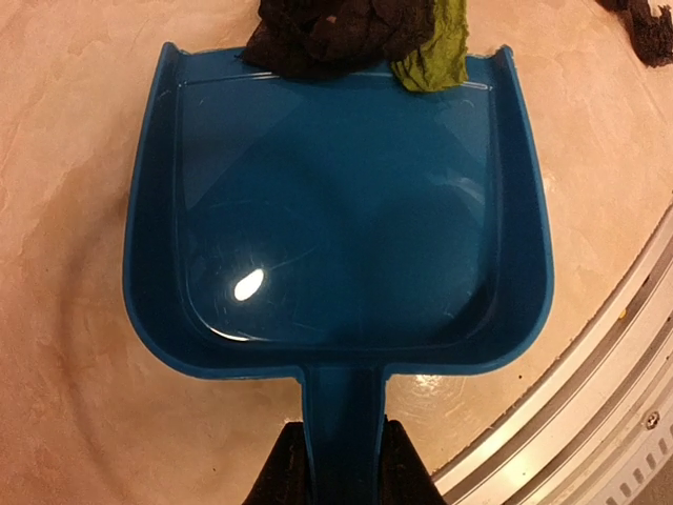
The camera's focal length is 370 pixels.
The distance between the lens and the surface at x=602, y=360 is 13 centimeters.
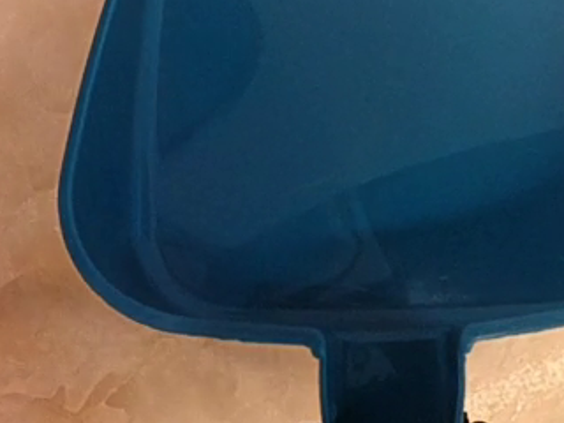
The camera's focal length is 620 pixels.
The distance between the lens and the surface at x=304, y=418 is 22 centimeters.
